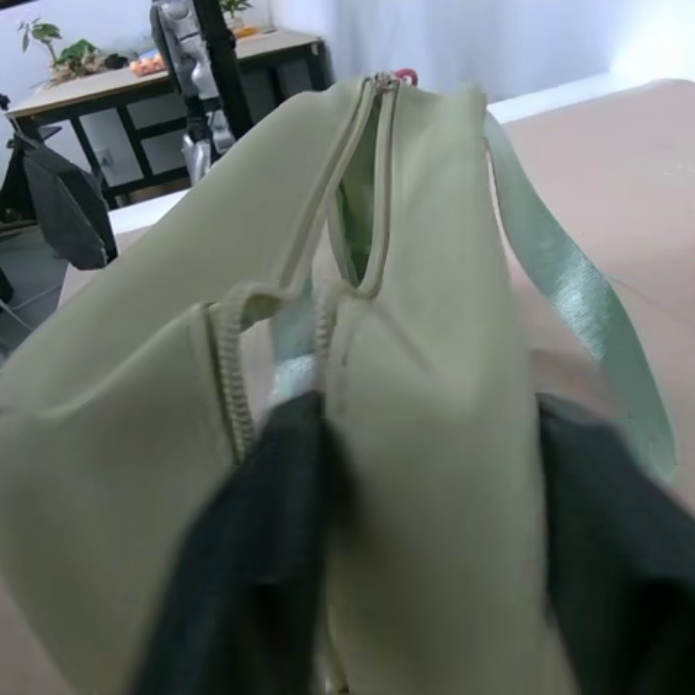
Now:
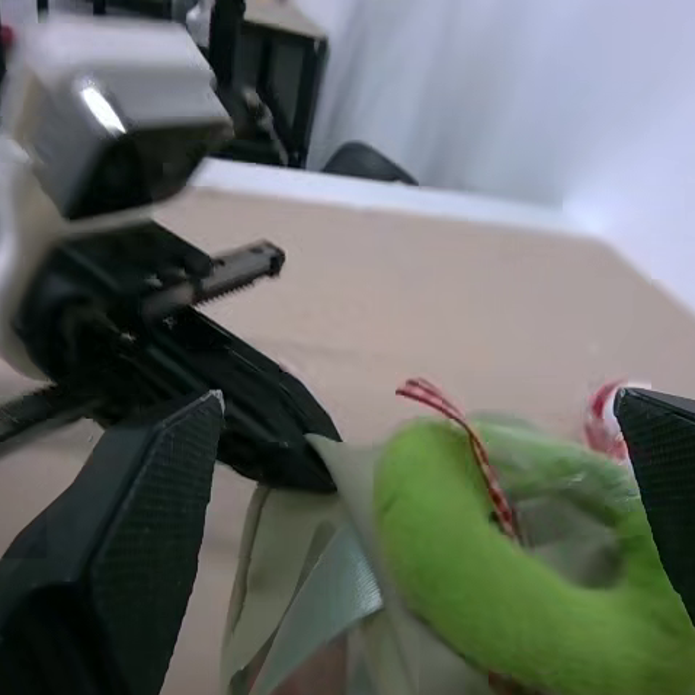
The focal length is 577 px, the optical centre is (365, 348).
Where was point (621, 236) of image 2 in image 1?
[688, 66]
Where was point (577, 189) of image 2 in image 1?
[620, 44]
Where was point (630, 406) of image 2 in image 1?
on the gripper
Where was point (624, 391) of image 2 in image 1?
on the gripper
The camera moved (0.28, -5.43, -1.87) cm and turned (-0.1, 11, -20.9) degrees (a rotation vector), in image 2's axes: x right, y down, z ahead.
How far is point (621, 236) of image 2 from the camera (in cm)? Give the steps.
Same point in image 1: (688, 66)
Lens distortion: small
With the camera's turn undone = (688, 66) rotated by (0.1, -11, 20.9) degrees = (627, 194)
Disparity in y = 194 - 236 = -42 px
Pixels from centre = 194 - 348 = -154 px
Depth = (focal length × move down - pixels from centre × move ahead) / disparity = (577 × (-5.43) - (-154) × (-1.87)) / (-42) = (-3133.11 - 287.98) / (-42) = -3421.09 / (-42) = 81.5 cm
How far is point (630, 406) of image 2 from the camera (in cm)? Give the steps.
Same point in image 1: it moves with the camera, so can't triangulate
Depth by eye ≈ 9.8 cm
